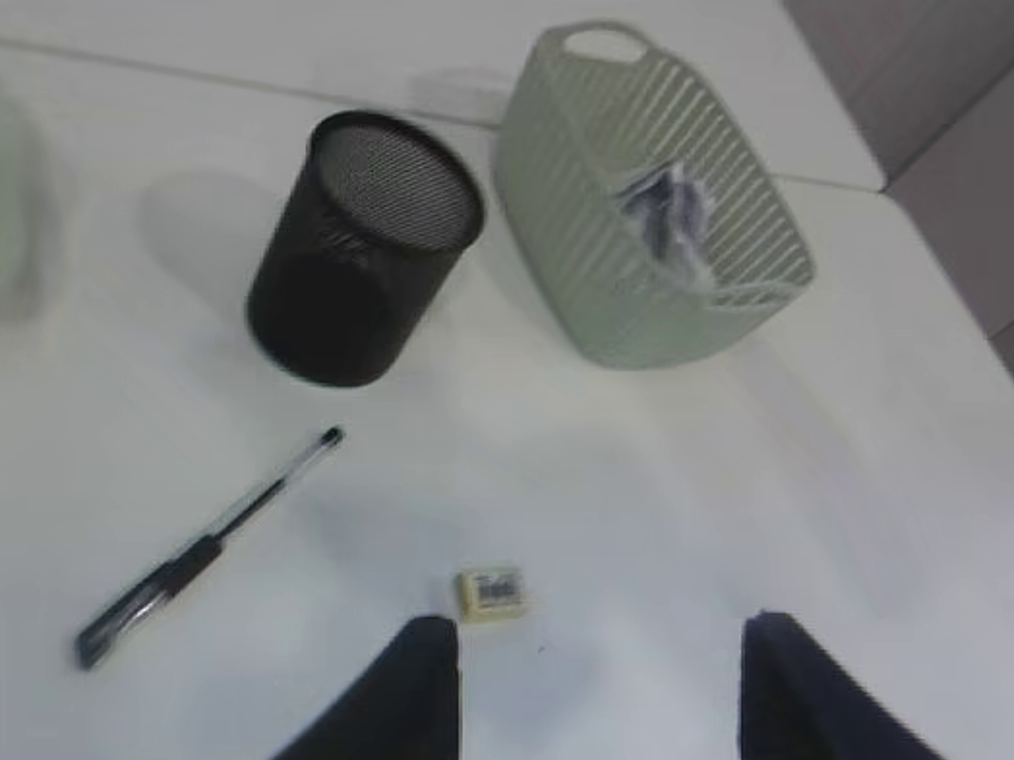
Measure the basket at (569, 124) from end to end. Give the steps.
Actual size ≈ 21.7 cm
Edges: (538, 39), (723, 347)
Apparent size = sqrt((723 - 538)^2 + (347 - 39)^2) = 359 px
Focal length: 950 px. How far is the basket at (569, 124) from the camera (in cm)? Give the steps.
Distance from the camera = focal length * actual size / apparent size = 950 * 21.7 / 359 = 57.4 cm
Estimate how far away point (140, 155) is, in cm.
48.9
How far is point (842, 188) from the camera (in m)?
0.888
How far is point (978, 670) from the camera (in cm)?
60.5
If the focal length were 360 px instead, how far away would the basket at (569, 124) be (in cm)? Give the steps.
Distance from the camera = focal length * actual size / apparent size = 360 * 21.7 / 359 = 21.8 cm
